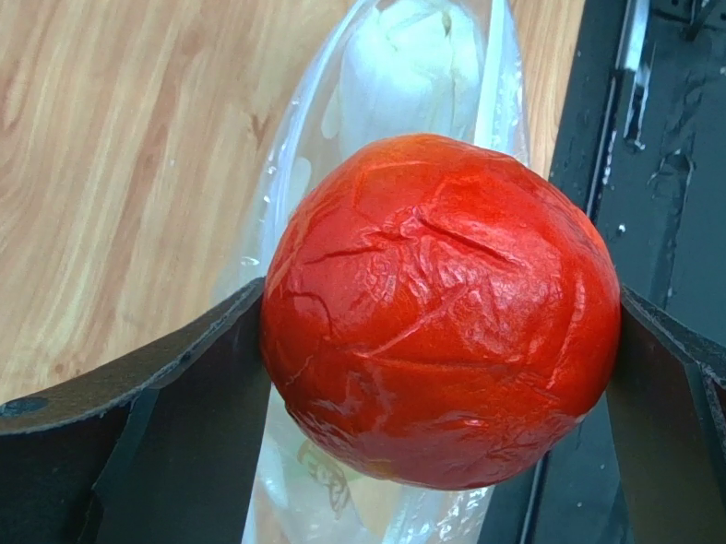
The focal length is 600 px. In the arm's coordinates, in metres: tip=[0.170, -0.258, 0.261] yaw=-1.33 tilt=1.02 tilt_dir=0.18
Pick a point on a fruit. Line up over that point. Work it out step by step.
Fruit: at (440, 308)
Spot straight below the gripper: (442, 299)
Error right in the image ≈ -0.005 m
Error up in the image ≈ -0.002 m
Image right, in the arm's axes = (cos(yaw), sin(yaw)) = (cos(-1.33), sin(-1.33)) = (0.238, -0.971)
Image up, in the arm's axes = (-sin(yaw), cos(yaw)) = (0.971, 0.238)
Move = error right × image right + error up × image up = -0.005 × (0.238, -0.971) + (-0.002) × (0.971, 0.238) = (-0.003, 0.004) m
Goal = tip + move = (0.170, -0.258) + (-0.003, 0.004) = (0.167, -0.254) m
Distance to move = √((-0.003)² + 0.004²) = 0.005 m
Lined up to begin with (within 0.02 m)? 0.005 < 0.02, so yes
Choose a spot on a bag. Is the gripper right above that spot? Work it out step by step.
Bag: at (401, 79)
Spot straight below the gripper: (442, 299)
Error right in the image ≈ -0.010 m
Error up in the image ≈ 0.078 m
Image right, in the arm's axes = (cos(yaw), sin(yaw)) = (cos(-1.33), sin(-1.33)) = (0.238, -0.971)
Image up, in the arm's axes = (-sin(yaw), cos(yaw)) = (0.971, 0.238)
Move = error right × image right + error up × image up = -0.010 × (0.238, -0.971) + 0.078 × (0.971, 0.238) = (0.073, 0.028) m
Goal = tip + move = (0.170, -0.258) + (0.073, 0.028) = (0.243, -0.230) m
Distance to move = √(0.073² + 0.028²) = 0.078 m
Lined up (within 0.02 m)? 0.078 ≥ 0.02, so no
